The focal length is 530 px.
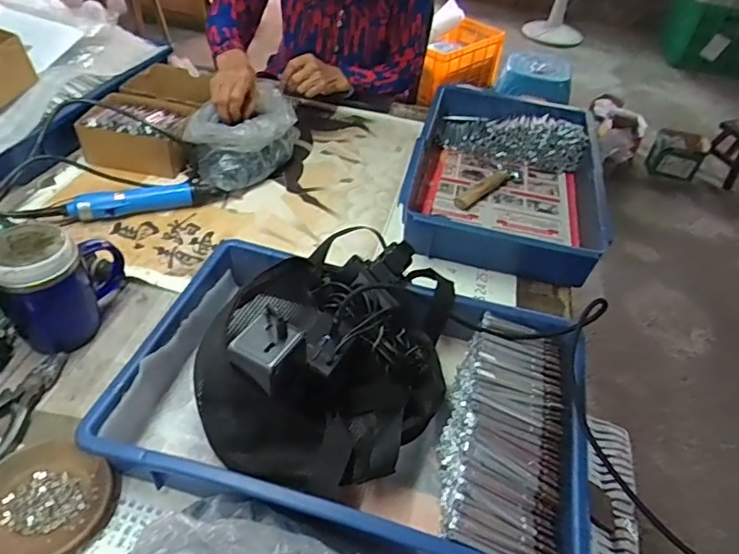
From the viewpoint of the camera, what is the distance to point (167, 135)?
2.611 ft

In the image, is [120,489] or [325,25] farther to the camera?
[325,25]

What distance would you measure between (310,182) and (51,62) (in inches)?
17.03

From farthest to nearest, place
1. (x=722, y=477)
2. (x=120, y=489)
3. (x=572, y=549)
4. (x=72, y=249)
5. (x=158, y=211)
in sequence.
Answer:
1. (x=722, y=477)
2. (x=158, y=211)
3. (x=72, y=249)
4. (x=120, y=489)
5. (x=572, y=549)

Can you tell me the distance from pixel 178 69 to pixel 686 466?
4.631 feet

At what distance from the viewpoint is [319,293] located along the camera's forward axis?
57.8 cm

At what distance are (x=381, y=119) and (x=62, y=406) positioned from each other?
2.368ft

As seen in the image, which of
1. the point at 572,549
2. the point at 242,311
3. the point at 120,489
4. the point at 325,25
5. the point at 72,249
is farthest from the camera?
the point at 325,25

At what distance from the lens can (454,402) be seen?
546 millimetres

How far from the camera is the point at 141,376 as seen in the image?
1.667ft

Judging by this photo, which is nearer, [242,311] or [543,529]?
[543,529]

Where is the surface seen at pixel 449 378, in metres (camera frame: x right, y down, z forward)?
(0.089, 0.113, 0.594)

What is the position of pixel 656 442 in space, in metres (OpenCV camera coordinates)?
(0.698, 0.402, 1.298)

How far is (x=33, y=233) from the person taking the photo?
54.3 cm

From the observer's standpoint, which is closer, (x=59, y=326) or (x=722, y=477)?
(x=59, y=326)

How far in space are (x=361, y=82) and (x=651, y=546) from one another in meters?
1.108

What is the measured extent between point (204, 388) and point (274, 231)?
0.968ft

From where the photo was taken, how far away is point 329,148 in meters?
0.940

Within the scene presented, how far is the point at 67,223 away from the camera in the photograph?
73.2 cm

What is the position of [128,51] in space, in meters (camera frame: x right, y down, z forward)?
(-0.426, -0.398, 0.942)

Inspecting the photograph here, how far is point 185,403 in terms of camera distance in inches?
21.72

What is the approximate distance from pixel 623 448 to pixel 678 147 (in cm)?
152.5

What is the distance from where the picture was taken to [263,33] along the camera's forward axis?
249.7 cm
